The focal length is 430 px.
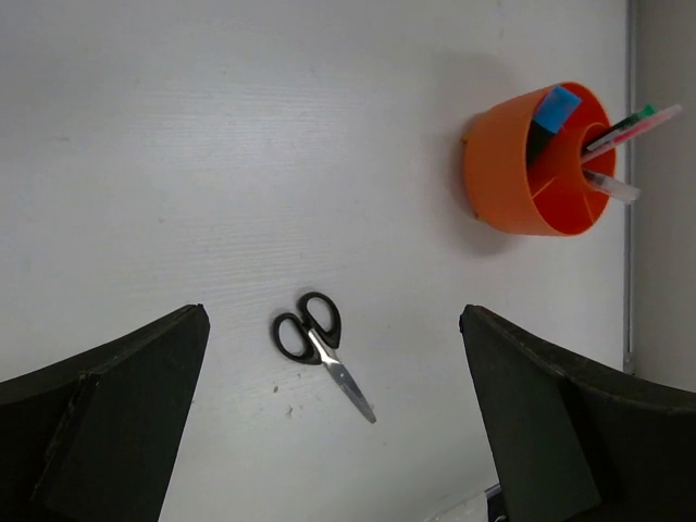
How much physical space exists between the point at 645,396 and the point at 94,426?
0.10m

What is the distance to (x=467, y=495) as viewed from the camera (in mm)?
515

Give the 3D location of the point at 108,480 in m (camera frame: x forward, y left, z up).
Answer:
(0.089, 0.051, -0.045)

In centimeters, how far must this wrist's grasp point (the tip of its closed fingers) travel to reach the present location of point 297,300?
23.5

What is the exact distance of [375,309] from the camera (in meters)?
0.42

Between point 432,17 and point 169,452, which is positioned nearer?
point 169,452

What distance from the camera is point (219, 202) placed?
0.34m

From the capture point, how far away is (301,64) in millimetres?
363

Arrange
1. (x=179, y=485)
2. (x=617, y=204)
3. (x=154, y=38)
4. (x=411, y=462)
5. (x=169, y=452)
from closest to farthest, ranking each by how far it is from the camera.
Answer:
(x=169, y=452)
(x=154, y=38)
(x=179, y=485)
(x=411, y=462)
(x=617, y=204)

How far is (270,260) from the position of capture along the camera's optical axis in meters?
0.36

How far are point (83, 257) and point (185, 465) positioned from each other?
18.3 cm

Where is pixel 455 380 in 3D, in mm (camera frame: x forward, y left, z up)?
(486, -119, -129)

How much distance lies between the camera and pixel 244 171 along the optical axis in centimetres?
34.7

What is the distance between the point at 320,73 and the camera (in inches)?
14.64

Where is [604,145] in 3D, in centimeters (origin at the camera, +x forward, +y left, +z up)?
(39.8, -23.9, 11.5)

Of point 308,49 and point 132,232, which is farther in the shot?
point 308,49

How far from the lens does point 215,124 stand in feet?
1.09

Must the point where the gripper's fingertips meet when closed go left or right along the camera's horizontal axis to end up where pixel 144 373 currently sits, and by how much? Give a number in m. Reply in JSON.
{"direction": "left", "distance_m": 0.045}

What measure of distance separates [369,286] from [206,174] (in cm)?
18.1

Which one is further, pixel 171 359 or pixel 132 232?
pixel 132 232

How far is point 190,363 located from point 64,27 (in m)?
0.28

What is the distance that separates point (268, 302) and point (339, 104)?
0.19 m

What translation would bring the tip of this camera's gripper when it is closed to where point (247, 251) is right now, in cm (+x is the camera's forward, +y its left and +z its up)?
(20.5, 8.0, 2.9)

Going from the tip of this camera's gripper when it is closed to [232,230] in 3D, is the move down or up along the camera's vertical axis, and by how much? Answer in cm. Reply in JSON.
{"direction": "up", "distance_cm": 4.6}

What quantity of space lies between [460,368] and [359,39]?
360 mm

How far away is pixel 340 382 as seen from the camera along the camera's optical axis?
40.7cm

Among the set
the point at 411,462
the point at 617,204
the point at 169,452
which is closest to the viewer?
the point at 169,452
